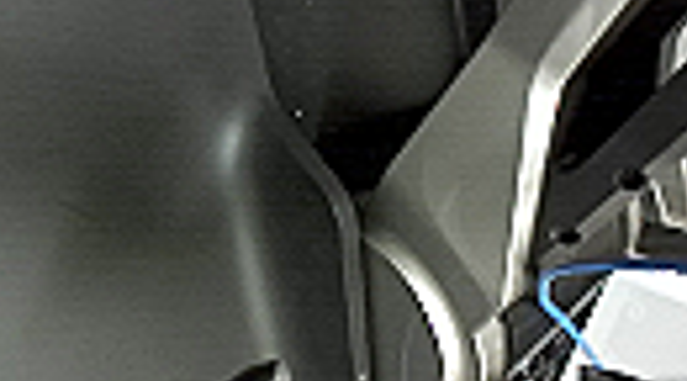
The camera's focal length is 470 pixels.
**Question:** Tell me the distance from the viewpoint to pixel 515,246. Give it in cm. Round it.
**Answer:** 18 cm

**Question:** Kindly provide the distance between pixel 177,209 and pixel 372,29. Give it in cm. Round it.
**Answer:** 17 cm

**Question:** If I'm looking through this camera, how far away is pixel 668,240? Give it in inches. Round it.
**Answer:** 35 in

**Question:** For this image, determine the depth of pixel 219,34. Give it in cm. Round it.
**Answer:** 21 cm

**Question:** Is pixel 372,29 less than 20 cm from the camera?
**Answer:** No

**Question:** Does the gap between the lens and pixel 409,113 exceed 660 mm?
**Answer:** No

